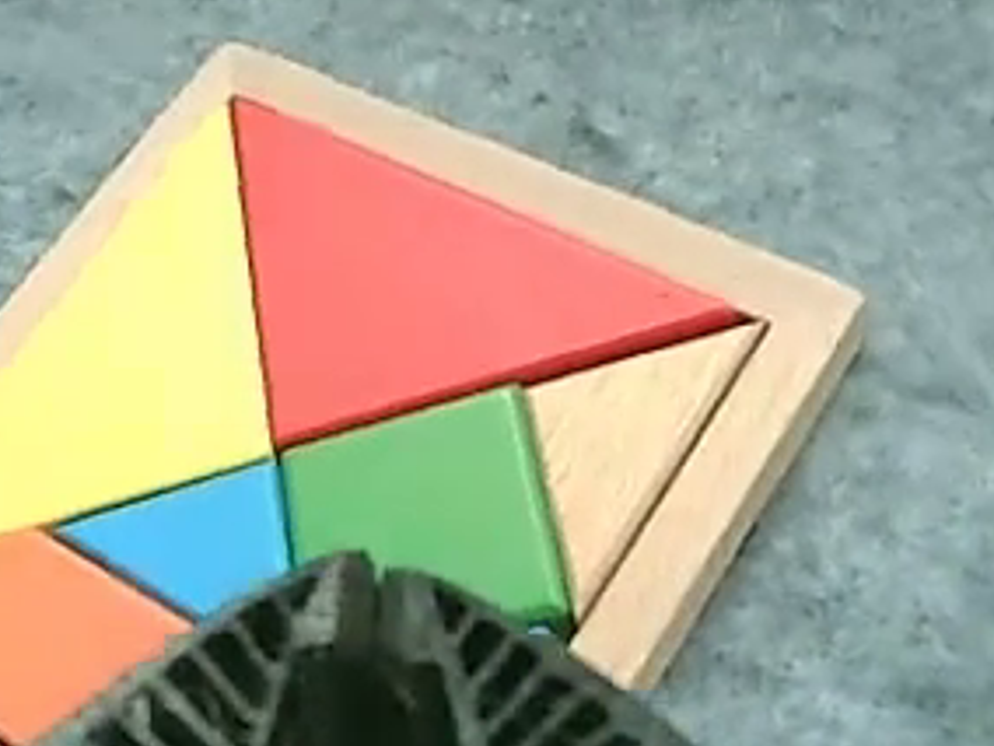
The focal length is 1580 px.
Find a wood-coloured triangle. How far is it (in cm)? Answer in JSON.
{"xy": [621, 422], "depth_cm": 21.4}
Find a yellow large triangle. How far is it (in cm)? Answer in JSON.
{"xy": [131, 394], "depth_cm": 23.5}
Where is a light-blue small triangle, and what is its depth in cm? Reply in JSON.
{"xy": [201, 544], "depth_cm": 21.7}
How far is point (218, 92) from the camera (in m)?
0.26
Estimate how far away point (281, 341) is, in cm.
23.3
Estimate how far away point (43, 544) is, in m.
0.22
